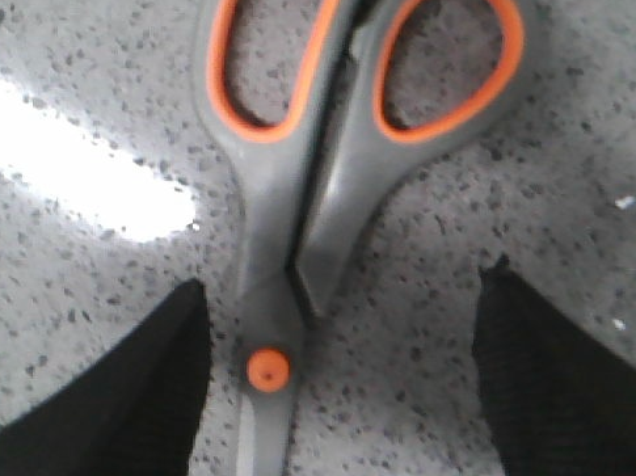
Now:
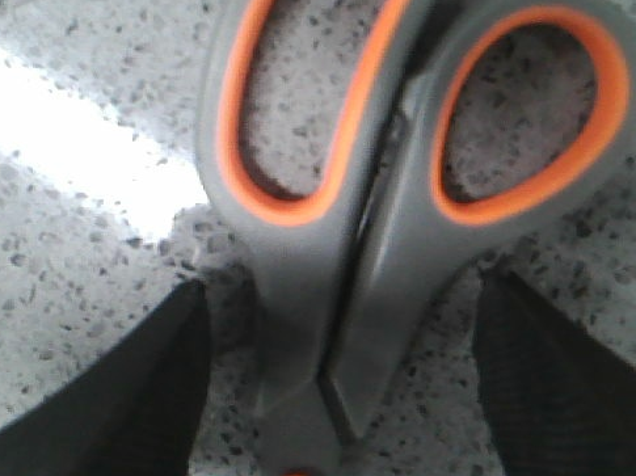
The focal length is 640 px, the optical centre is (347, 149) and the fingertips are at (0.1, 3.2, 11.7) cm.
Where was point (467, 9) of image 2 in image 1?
out of view
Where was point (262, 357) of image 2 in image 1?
[242, 251]
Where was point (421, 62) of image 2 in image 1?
[365, 15]
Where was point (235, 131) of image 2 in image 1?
[221, 70]
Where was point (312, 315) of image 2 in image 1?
[281, 218]
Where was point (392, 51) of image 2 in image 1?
[343, 6]
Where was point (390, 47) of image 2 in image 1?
[341, 2]
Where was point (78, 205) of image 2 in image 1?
[95, 130]
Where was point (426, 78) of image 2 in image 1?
[370, 27]
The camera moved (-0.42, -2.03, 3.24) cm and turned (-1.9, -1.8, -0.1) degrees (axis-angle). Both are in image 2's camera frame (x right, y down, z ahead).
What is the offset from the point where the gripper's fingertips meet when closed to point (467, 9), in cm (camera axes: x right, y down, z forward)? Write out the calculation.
In image 1: out of view, so can't triangulate
Depth ≈ 11.4 cm
Right of the camera = (x − centre x) × depth / focal length = (467 − 347) × 11.4 / 640 = 2.1 cm
Down from the camera = (y − centre y) × depth / focal length = (9 − 149) × 11.4 / 640 = -2.5 cm
From the fingertips = (right, down, depth) − fingertips = (2.1, -2.5, 11.4) − (0.1, 3.2, 11.7) = (2.0, -5.7, -0.3) cm
Between the fingers? no
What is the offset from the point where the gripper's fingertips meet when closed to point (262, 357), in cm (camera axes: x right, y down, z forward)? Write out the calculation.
In image 1: (242, 251)
Lens distortion: small
Corrected for the turn = (242, 251) rotated by (1.9, 1.8, 0.1) degrees = (263, 229)
Shift in y = 229 − 357 = -128 px
Pixels from centre = 229 − 149 = 80 px
Depth = (focal length × move down − pixels from centre × move ahead) / shift = (640 × (-2.03) − 80 × 3.24) / (-128) = (-1299.2 − 259.2) / (-128) = -1558.4 / (-128) = 12.2 cm
Right of the camera = (x − centre x) × depth / focal length = (262 − 347) × 12.2 / 640 = -1.6 cm
Down from the camera = (y − centre y) × depth / focal length = (357 − 149) × 12.2 / 640 = 4.0 cm
From the fingertips = (right, down, depth) − fingertips = (-1.6, 4.0, 12.2) − (0.1, 3.2, 11.7) = (-1.7, 0.8, 0.5) cm
Between the fingers? yes
